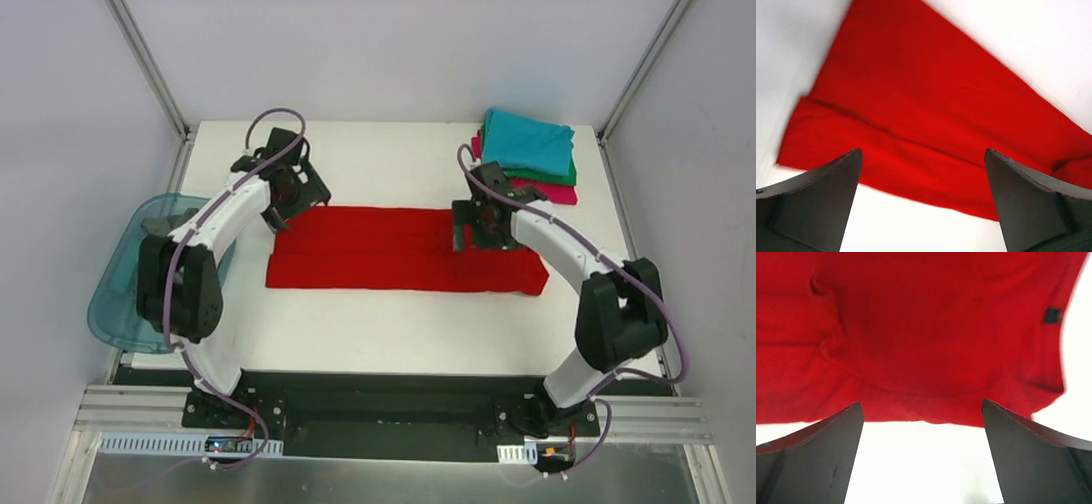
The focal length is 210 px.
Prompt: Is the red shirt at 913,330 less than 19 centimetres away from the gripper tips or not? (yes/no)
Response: yes

